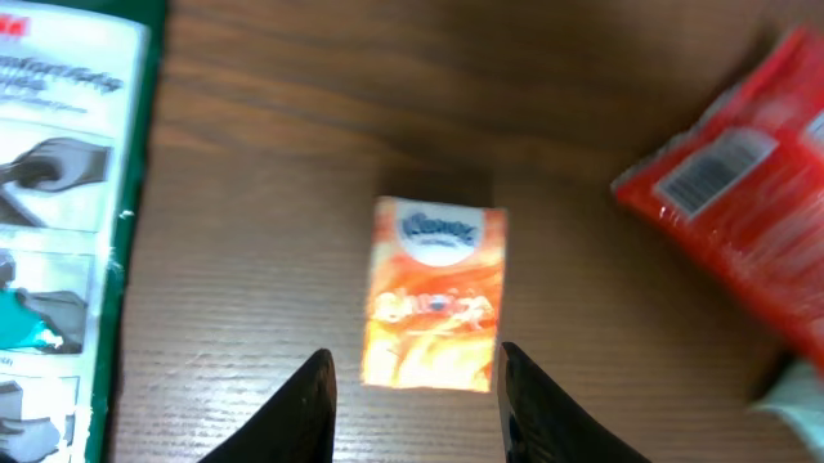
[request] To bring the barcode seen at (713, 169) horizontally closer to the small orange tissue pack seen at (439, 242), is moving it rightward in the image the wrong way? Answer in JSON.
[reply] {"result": "yes"}
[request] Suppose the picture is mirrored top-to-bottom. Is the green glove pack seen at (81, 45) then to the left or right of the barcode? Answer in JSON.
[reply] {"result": "left"}
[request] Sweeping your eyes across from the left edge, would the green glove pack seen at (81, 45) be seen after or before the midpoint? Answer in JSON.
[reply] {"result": "before"}
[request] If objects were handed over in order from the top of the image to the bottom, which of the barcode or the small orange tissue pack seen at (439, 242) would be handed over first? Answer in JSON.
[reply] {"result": "the barcode"}
